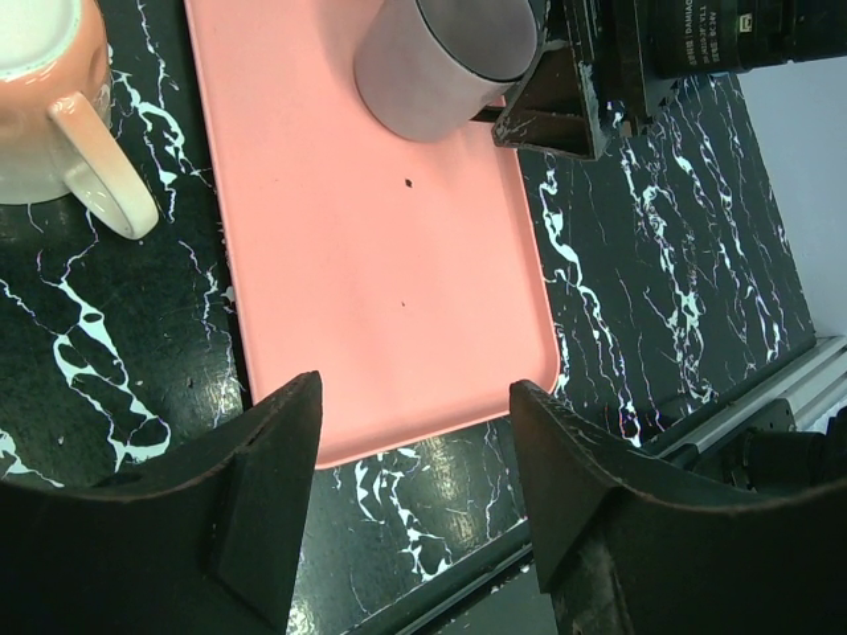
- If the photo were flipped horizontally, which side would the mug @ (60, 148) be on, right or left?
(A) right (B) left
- A
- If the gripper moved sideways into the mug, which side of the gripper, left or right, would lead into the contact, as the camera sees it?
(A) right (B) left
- B
